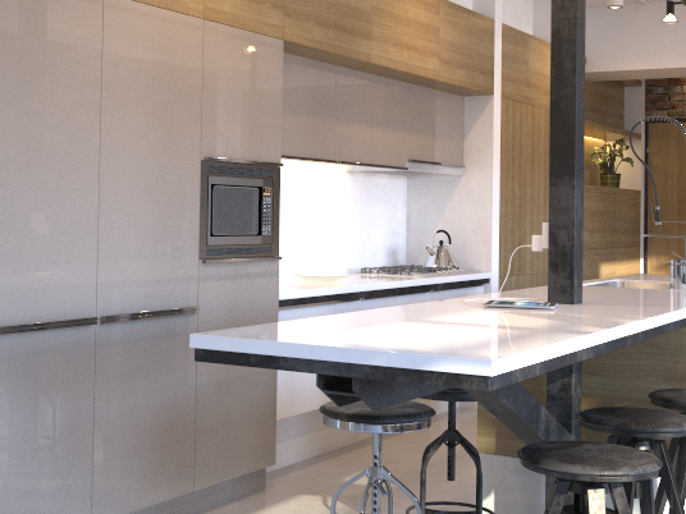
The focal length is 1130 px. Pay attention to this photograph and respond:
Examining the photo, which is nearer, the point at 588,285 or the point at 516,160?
the point at 588,285

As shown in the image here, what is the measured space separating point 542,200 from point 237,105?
12.5 feet

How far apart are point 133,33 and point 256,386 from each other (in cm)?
164

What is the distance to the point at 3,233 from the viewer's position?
358 cm

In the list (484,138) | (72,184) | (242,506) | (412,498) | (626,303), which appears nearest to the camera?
(412,498)

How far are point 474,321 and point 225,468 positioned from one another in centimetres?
172

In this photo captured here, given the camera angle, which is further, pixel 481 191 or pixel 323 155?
pixel 481 191

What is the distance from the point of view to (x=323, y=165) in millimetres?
6057

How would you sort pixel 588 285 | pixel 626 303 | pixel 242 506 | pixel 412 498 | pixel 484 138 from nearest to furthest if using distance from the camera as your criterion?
pixel 412 498 → pixel 626 303 → pixel 242 506 → pixel 588 285 → pixel 484 138

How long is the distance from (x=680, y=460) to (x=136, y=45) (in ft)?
7.83

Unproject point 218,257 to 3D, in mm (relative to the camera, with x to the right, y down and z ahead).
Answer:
(-510, 2, 4624)

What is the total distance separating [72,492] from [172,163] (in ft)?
4.16

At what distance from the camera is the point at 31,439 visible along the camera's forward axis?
374cm

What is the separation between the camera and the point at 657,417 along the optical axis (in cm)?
346

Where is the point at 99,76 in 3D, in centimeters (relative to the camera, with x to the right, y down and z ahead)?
(-86, -64, 394)

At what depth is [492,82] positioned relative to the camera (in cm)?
715

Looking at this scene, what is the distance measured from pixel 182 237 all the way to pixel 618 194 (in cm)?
608

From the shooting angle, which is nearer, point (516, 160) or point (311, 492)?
point (311, 492)

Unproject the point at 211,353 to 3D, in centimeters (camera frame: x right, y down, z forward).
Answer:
(-33, 24, 288)

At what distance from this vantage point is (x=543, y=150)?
316 inches

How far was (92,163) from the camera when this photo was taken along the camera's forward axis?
3.94 m

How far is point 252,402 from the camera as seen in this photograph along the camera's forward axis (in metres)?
4.89

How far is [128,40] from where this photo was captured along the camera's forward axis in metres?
4.07
